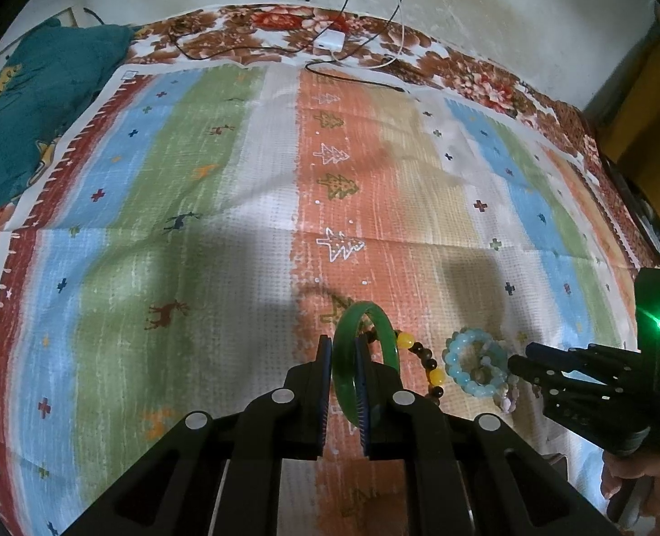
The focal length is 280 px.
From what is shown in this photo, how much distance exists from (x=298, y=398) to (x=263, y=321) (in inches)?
5.03

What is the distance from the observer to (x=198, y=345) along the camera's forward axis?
179 millimetres

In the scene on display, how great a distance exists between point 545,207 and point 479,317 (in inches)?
11.98

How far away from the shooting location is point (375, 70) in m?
0.49

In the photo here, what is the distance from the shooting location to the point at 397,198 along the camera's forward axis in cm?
29.5

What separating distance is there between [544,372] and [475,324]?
0.09 meters

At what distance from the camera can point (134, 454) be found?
12.5cm

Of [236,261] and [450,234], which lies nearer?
[236,261]

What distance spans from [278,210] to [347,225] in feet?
0.22

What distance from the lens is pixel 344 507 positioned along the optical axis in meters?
0.14

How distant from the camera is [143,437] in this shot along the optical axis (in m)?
0.13

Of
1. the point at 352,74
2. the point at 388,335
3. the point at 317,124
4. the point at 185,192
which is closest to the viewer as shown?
the point at 388,335

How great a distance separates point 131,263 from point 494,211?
416mm

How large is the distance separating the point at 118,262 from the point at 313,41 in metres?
0.65

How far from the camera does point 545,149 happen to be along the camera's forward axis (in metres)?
0.56

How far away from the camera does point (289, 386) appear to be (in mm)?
88

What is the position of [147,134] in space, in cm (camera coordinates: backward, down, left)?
(-28.1, -17.8, 24.4)

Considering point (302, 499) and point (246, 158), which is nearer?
point (302, 499)

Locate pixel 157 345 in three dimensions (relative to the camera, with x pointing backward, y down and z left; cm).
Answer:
(-17.0, 5.5, 12.6)

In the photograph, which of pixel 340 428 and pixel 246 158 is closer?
pixel 340 428

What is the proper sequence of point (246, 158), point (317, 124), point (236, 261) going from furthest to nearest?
point (317, 124) → point (246, 158) → point (236, 261)

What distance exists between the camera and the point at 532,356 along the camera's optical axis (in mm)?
192

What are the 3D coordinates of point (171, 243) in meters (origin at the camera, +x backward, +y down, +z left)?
(-0.204, -0.021, 0.132)
